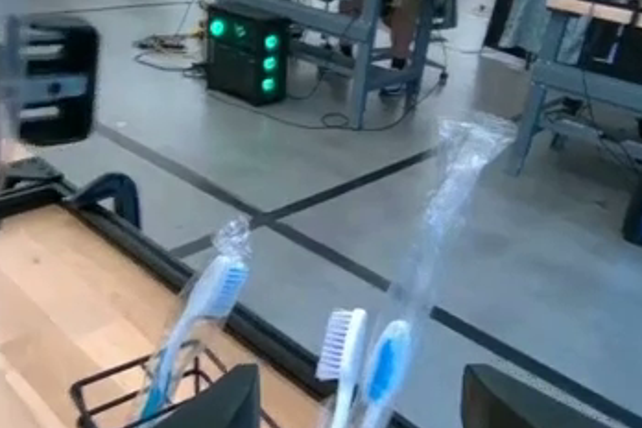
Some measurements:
estimated depth of the toothbrush at (342,351) = 0.246 m.
